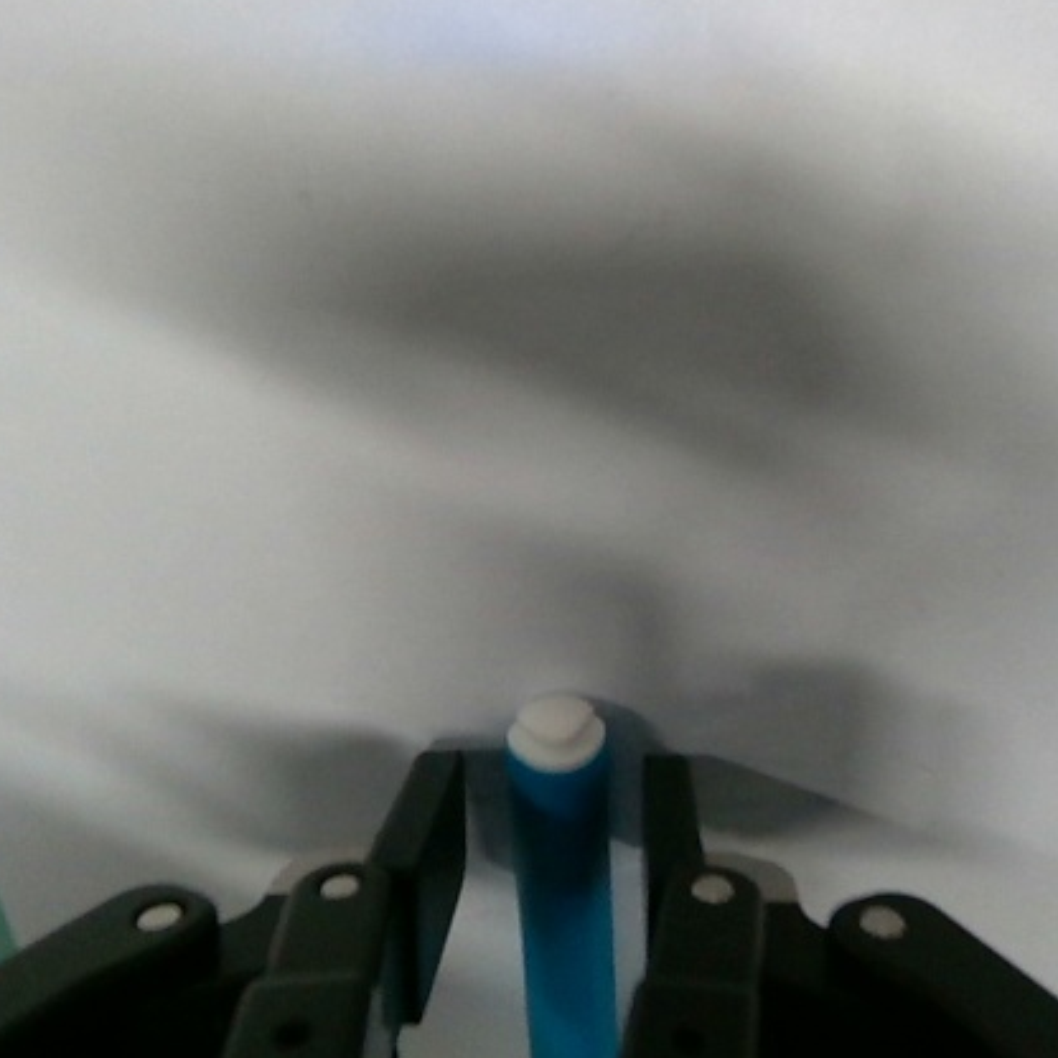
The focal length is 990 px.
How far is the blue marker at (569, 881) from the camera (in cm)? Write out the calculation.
True span ≈ 1.4 cm
Edge pixels: (518, 883), (610, 880)
Span in pixels = sqrt((610 - 518)^2 + (883 - 880)^2) = 92 px
Depth = focal length * true span / span in pixels = 990 * 1.4 / 92 = 15.1 cm
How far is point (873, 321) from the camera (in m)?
0.139
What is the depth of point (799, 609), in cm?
15.2
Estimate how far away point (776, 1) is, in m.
0.127
